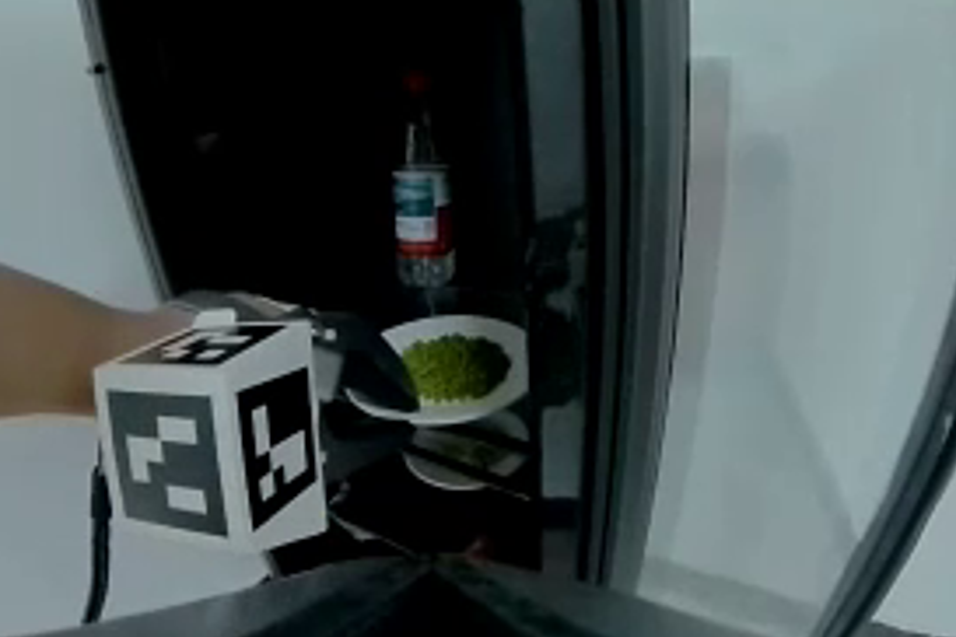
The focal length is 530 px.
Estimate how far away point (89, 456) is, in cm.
61.2
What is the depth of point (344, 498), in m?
0.57
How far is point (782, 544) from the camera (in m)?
0.48
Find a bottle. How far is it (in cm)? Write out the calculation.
Position in the image: (418, 183)
Opposite edges: (417, 74), (426, 284)
Span in pixels = √((426 - 417)² + (284 - 74)²) = 210 px
Real span ≈ 21.6 cm
Depth = focal length × real span / span in pixels = 530 × 21.6 / 210 = 54.5 cm
